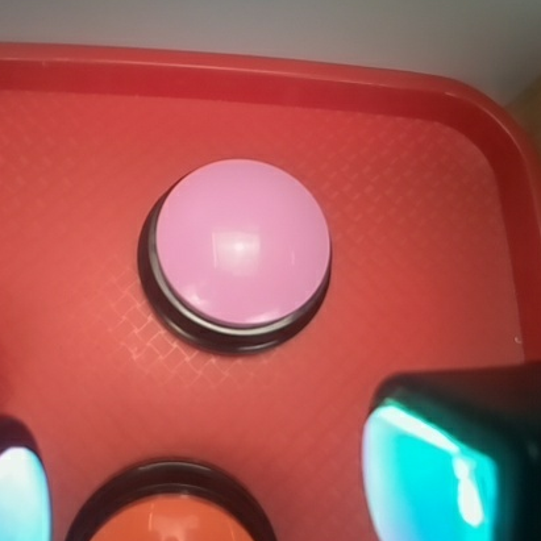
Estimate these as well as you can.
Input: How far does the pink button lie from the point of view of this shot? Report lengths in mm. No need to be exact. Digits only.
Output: 173
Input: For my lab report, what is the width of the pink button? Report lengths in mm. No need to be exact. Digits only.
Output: 69
